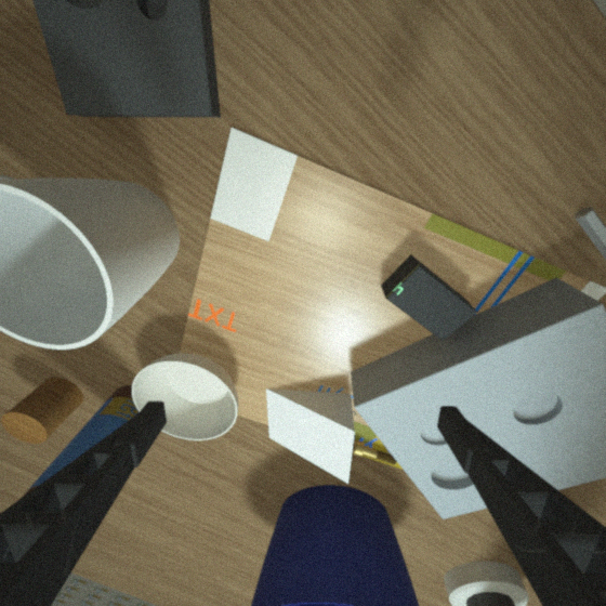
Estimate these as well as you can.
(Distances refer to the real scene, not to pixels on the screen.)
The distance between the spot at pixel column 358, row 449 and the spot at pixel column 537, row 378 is 6.0 inches.
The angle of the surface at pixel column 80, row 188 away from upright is 4 degrees.
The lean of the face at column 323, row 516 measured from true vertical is 11 degrees.
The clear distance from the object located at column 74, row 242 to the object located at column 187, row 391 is 2.1 inches.
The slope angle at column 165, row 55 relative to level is 0 degrees.
